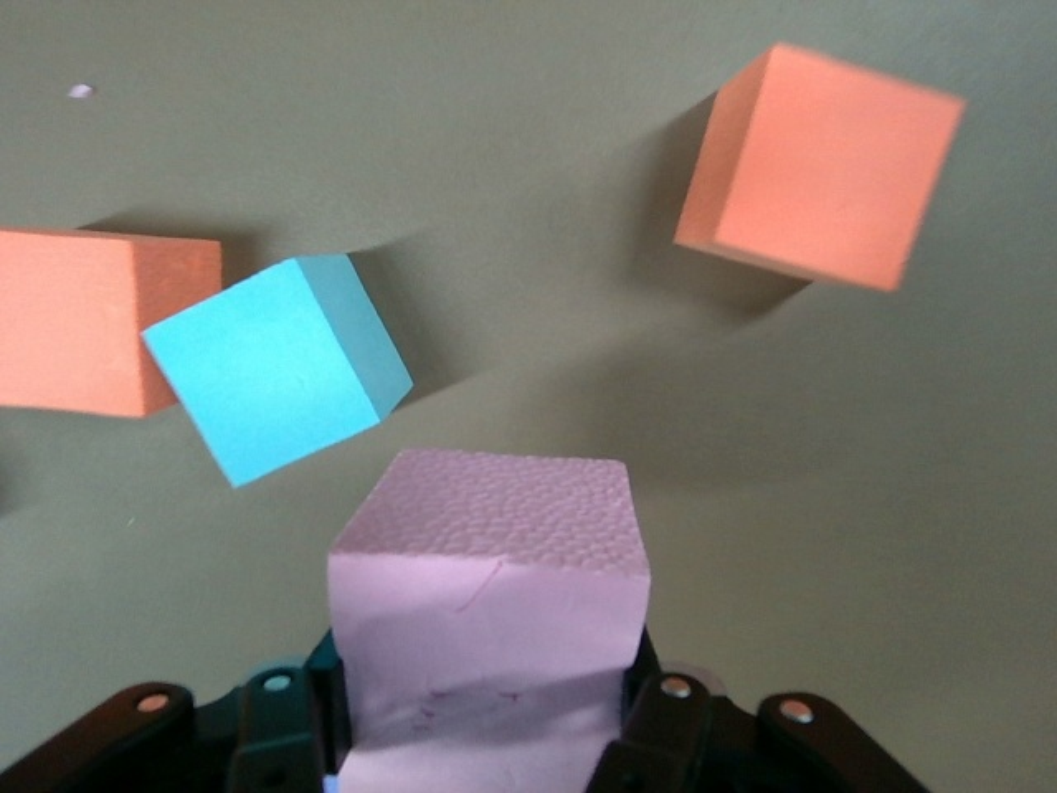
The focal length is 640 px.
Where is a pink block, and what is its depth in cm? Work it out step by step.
Location: (489, 574)
Opposite edges: (332, 621), (643, 621)
Size in the image = 643 − 332 = 311 px
Actual size ≈ 6.0 cm
Depth = focal length × actual size ÷ size in the image = 640 × 6.0 ÷ 311 = 12.3 cm
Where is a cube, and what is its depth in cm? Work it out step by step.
Location: (284, 364)
Opposite edges: (239, 282), (321, 446)
Size in the image = √((321 − 239)² + (446 − 282)²) = 183 px
Actual size ≈ 6.0 cm
Depth = focal length × actual size ÷ size in the image = 640 × 6.0 ÷ 183 = 21.0 cm
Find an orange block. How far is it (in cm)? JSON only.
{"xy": [823, 152], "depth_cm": 19.7}
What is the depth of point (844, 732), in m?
0.100
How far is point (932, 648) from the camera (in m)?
0.304
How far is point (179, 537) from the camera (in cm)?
29.3
